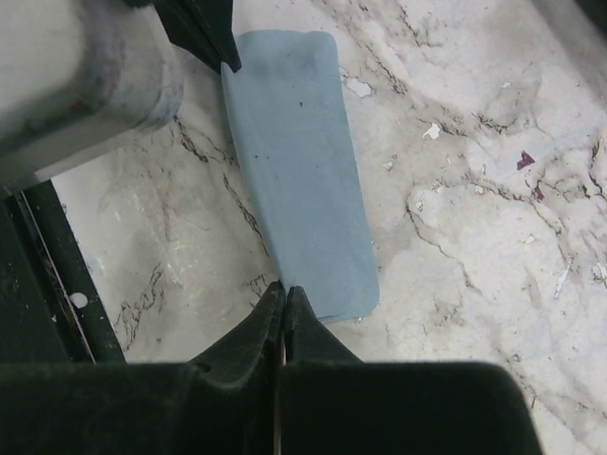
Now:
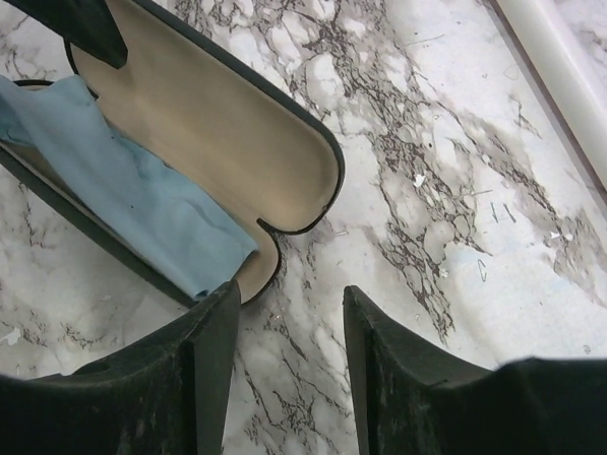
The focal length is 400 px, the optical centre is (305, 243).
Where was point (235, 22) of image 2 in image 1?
out of view
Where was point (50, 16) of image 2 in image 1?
moved
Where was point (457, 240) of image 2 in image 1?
out of view
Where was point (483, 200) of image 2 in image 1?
out of view
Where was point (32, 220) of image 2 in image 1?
[411, 22]
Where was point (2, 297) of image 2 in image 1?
[410, 97]
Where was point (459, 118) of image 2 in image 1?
out of view
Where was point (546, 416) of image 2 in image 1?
on the gripper
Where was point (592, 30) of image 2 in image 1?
out of view
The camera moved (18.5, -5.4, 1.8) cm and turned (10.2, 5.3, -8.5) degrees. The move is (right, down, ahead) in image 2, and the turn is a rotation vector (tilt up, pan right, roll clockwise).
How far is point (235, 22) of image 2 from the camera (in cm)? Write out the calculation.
In image 1: out of view, so can't triangulate
Estimated depth: about 24.7 cm
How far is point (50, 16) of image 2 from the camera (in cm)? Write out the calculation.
In image 1: it moved, so can't triangulate
Estimated depth: about 12.3 cm
